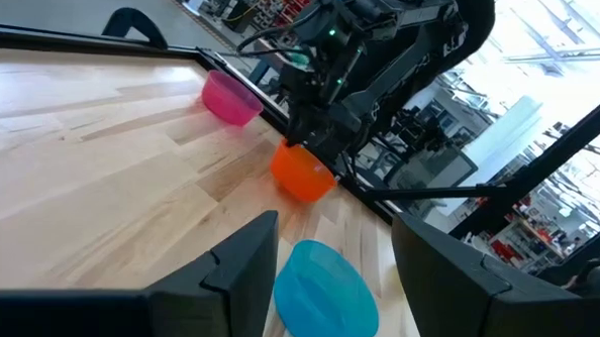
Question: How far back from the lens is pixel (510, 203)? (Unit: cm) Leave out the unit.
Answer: 69.9

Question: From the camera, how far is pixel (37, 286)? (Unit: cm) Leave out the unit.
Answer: 22.1

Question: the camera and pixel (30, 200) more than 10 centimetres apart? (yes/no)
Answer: Yes

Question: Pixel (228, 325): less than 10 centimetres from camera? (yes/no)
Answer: Yes

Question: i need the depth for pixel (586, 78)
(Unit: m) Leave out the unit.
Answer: 3.762

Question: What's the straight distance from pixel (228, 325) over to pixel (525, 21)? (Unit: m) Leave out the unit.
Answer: 5.132

